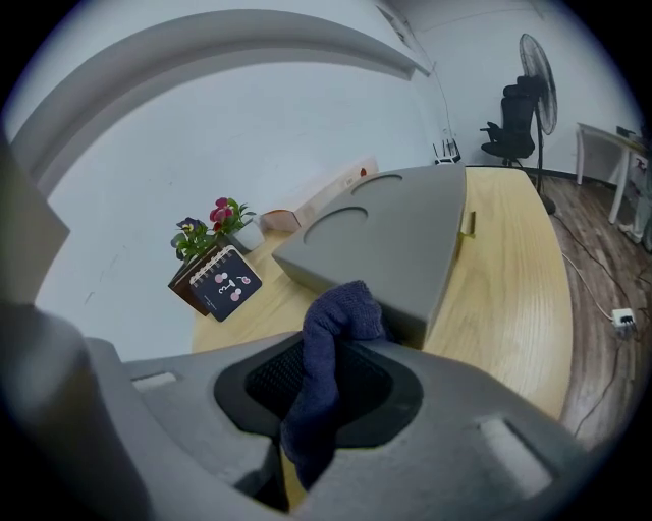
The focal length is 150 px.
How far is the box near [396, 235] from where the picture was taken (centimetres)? 11.3 cm
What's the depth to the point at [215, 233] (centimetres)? 32.5 cm
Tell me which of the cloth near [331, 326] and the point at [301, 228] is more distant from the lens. the point at [301, 228]
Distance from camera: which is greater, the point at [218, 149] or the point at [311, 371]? the point at [218, 149]
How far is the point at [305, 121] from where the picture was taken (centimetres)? 48.0 cm
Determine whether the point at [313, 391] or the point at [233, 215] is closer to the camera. the point at [313, 391]
